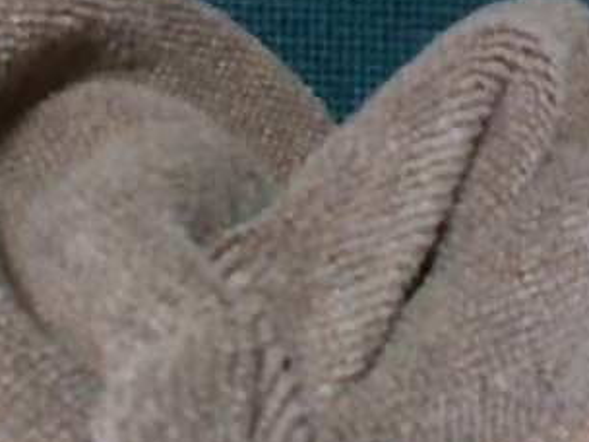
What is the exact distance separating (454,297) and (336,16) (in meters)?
0.091

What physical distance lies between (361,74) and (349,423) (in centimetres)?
10.1

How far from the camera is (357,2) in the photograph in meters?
0.188

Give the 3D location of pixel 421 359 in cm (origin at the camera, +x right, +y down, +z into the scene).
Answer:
(1.1, 1.2, 10.2)

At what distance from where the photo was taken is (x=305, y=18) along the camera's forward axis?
0.613 ft

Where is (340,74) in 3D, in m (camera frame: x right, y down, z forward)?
(0.007, -0.023, 0.188)

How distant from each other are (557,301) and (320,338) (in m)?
0.022

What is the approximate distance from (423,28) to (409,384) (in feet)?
0.332

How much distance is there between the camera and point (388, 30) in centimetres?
18.9

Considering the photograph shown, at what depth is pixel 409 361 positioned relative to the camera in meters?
0.102

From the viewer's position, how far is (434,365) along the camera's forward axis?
0.102 meters

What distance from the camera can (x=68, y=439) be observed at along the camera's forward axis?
9.4 centimetres

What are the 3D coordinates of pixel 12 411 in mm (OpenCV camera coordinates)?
(-23, 16, 96)

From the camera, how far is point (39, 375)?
0.098m

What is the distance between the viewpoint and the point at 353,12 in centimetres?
18.8

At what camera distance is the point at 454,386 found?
10.0 cm
